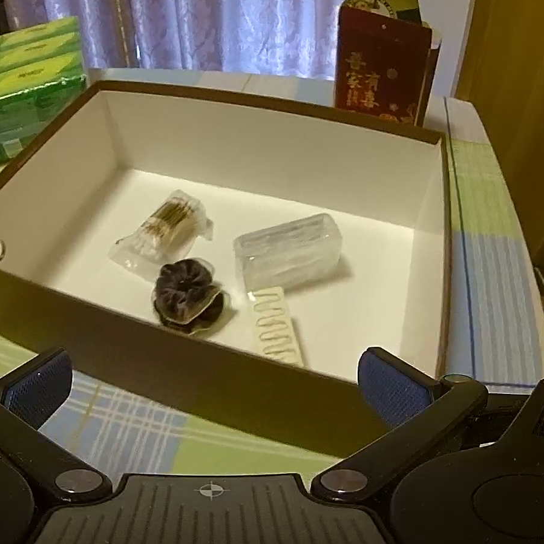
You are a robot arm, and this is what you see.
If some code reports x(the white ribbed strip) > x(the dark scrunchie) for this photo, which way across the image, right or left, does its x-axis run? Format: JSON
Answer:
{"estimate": "right"}
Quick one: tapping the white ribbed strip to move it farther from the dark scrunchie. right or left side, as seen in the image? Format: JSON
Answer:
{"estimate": "left"}
